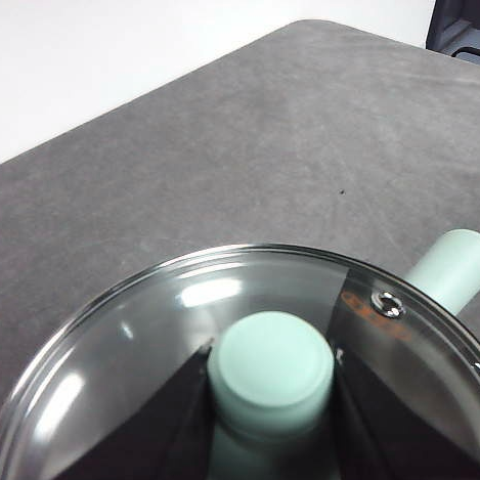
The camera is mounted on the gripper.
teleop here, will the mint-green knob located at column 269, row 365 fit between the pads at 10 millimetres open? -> No
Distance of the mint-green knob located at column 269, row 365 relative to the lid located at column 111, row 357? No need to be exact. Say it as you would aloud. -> Seventy-seven millimetres
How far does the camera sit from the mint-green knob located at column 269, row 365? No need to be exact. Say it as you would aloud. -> One hundred two millimetres
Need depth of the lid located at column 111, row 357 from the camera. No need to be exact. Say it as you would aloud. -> One hundred fifty-six millimetres
